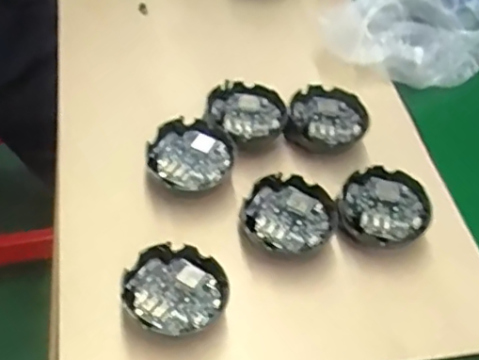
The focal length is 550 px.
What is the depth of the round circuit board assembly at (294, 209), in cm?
42.7
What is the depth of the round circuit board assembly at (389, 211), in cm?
44.0
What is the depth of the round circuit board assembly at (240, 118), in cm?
48.0
